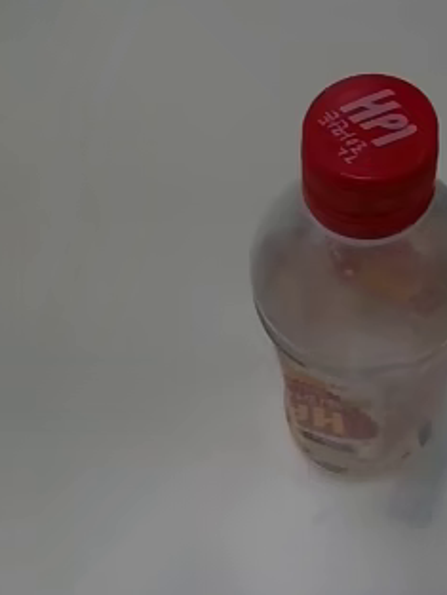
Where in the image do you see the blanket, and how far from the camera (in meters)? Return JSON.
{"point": null, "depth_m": null}
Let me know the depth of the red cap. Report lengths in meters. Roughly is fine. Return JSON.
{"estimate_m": 0.16}
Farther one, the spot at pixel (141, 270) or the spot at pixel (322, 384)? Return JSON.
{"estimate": "spot at pixel (141, 270)"}
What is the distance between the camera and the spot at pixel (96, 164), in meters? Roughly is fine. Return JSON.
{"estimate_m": 0.43}
